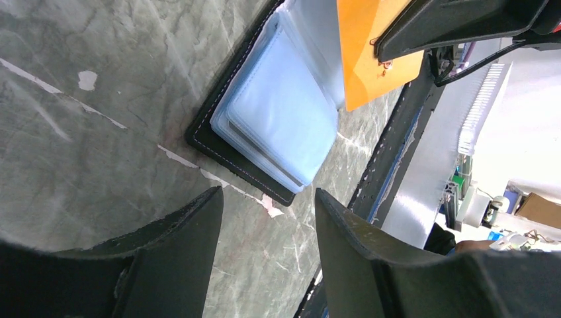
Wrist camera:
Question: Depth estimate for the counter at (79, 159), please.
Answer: It's 0.11 m away.

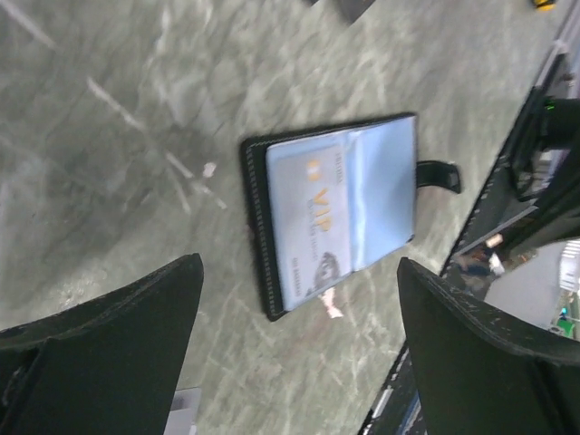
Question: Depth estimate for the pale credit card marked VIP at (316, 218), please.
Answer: It's 0.23 m away.

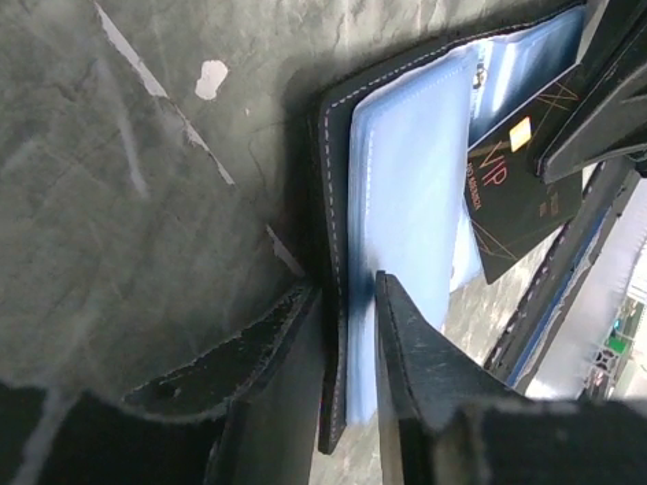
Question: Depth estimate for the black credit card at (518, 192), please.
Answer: It's 0.21 m away.

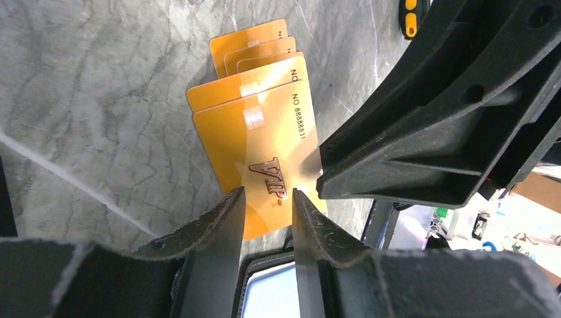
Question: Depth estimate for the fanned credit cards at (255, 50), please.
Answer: It's 0.14 m away.

